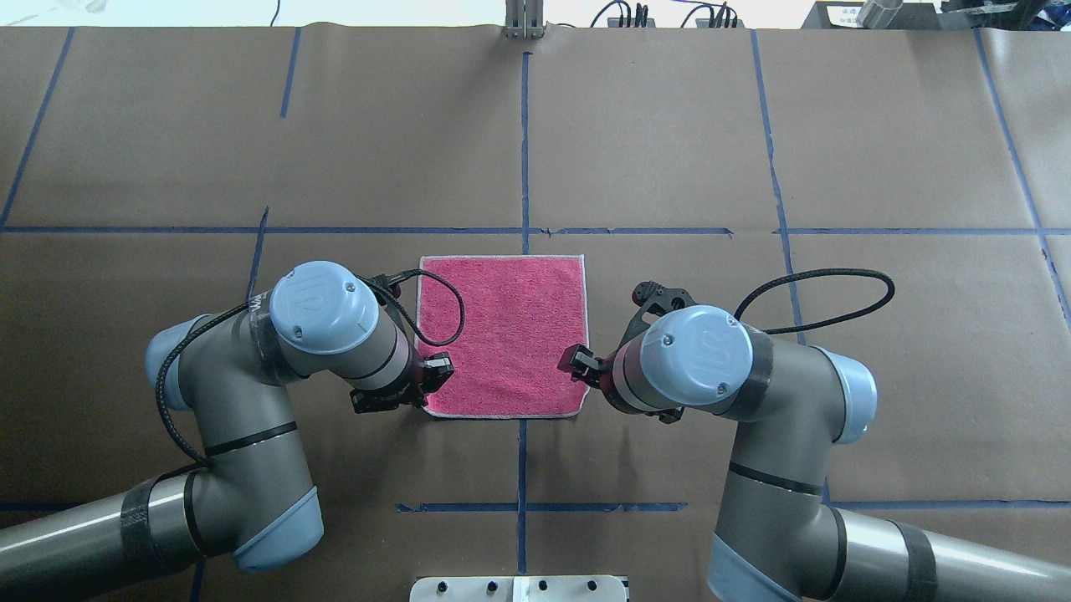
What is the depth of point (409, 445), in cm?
78.4
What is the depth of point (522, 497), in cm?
76.1
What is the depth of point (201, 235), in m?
0.891
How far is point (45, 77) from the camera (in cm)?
98.5
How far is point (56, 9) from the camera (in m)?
1.174
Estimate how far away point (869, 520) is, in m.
0.475
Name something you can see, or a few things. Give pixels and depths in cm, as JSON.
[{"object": "aluminium frame post", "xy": [524, 19], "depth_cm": 99.2}]
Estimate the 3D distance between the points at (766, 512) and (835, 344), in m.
0.457
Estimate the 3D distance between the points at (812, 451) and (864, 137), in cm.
71.5
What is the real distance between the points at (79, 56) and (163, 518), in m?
0.951
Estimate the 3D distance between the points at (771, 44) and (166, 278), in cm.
105.7
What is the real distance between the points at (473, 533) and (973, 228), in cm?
87.1
